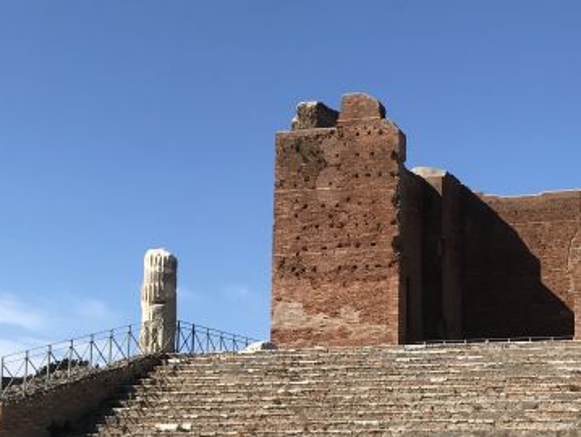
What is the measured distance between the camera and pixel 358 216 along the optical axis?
88.7ft

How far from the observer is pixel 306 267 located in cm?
2750

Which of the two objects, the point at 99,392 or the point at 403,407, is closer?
the point at 403,407

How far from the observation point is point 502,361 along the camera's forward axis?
1833 cm

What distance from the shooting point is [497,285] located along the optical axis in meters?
30.9

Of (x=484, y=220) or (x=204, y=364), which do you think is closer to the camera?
(x=204, y=364)

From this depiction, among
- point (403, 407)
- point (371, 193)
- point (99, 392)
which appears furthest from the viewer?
point (371, 193)

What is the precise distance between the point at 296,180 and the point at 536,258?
772 centimetres

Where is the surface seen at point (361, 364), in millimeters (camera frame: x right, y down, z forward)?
(1304, 2693, 19648)

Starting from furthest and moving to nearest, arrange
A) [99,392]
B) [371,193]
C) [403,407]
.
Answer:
[371,193]
[99,392]
[403,407]

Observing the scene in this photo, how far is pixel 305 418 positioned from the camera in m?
17.2

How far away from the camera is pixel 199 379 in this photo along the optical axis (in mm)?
20312

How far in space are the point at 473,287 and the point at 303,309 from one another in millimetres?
6313

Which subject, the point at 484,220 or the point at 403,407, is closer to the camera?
the point at 403,407

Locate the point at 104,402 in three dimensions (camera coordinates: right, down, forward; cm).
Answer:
(-332, 333, 1988)

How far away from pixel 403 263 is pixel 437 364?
310 inches

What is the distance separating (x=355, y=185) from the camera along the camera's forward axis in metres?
27.2

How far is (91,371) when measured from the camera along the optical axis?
19.9 meters

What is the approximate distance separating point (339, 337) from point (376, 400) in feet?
30.5

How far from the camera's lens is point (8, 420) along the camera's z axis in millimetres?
17628

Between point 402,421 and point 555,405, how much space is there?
238 cm

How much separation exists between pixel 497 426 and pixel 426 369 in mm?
3537

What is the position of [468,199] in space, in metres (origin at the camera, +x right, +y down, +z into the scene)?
(5.31, -0.57, 31.86)
